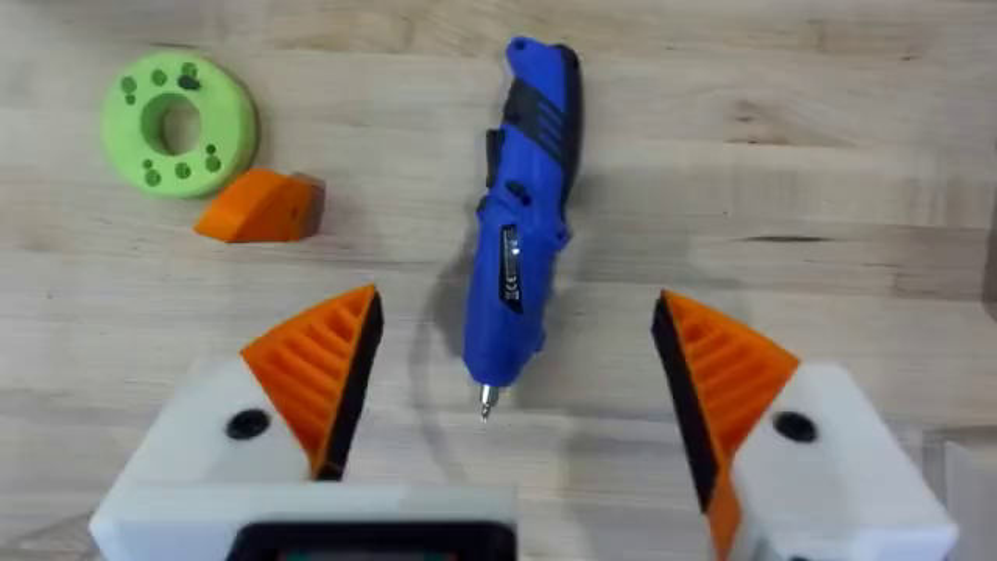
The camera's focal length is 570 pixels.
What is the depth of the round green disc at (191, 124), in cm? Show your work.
Real span ≈ 9.1 cm
Endpoints: (102, 124), (256, 124)
Apparent span = 256 − 102 = 154 px
Distance = focal length × real span / apparent span = 570 × 9.1 / 154 = 33.7 cm
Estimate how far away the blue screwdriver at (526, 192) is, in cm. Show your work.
Real span ≈ 19.8 cm
Endpoints: (503, 387), (545, 44)
Apparent span = √((545 − 503)² + (387 − 44)²) = 346 px
Distance = focal length × real span / apparent span = 570 × 19.8 / 346 = 32.6 cm
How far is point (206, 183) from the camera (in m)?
0.347
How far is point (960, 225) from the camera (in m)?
0.356
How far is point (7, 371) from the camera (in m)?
0.379
